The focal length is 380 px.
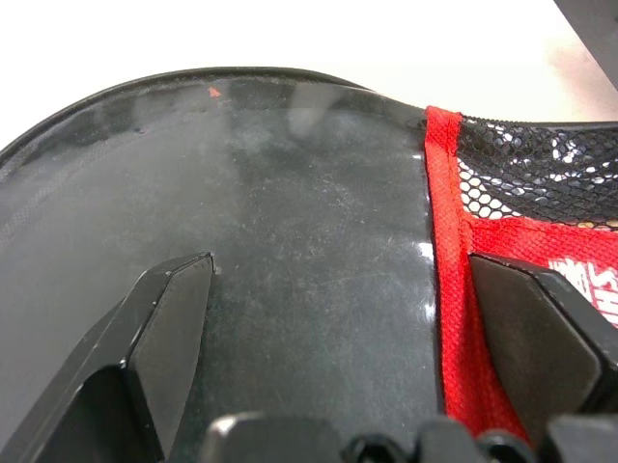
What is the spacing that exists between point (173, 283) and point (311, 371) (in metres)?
0.042

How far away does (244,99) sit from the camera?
0.162 meters

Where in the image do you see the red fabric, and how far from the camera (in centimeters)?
[449,290], 10.6 centimeters

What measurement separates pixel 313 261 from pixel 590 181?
94 millimetres

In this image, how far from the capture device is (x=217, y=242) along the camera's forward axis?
0.394 feet

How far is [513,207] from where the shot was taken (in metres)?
0.119

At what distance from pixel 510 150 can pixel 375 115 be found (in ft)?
0.165

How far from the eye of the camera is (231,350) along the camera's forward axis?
0.101 metres

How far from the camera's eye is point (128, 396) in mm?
62

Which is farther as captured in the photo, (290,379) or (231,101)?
(231,101)

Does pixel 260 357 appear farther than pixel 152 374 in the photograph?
Yes

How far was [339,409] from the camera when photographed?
0.305 feet

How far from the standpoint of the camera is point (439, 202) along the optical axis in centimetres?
12.1

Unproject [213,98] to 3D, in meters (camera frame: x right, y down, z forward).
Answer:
(-0.041, -0.058, 0.163)

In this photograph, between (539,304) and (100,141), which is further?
(100,141)

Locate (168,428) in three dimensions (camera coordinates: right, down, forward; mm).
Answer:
(-26, 37, 71)

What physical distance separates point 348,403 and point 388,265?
0.041m

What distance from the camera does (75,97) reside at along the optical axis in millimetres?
174
